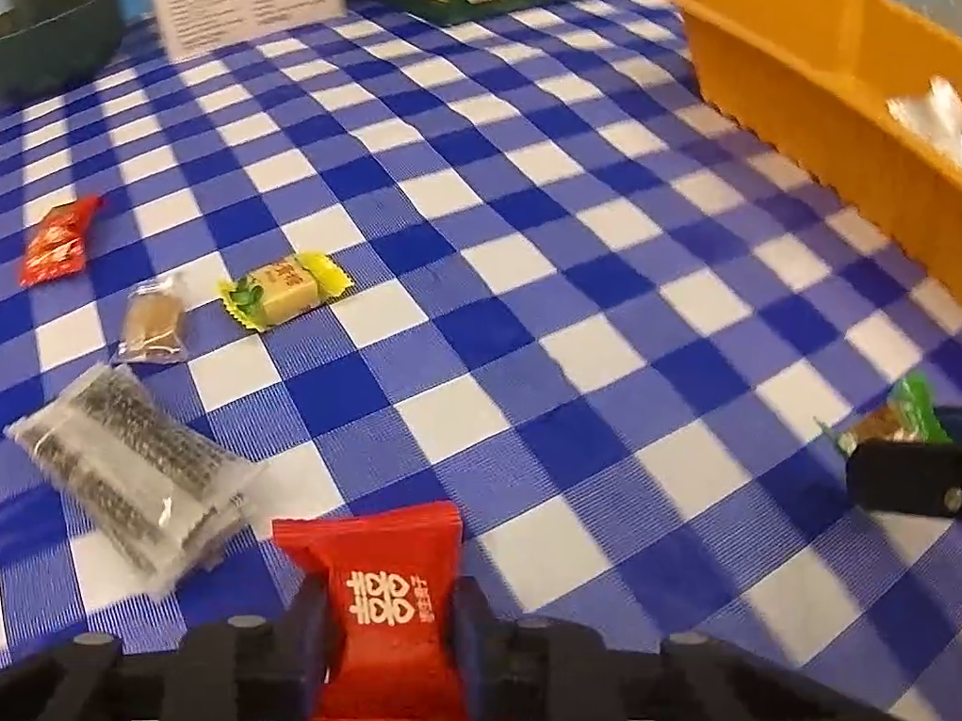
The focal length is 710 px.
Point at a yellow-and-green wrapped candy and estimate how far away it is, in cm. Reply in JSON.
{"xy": [283, 289], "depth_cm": 24.6}
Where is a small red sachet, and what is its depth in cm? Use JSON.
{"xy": [61, 254], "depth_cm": 27.0}
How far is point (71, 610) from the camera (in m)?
0.185
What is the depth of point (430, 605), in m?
0.142
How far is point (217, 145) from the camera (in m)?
0.335
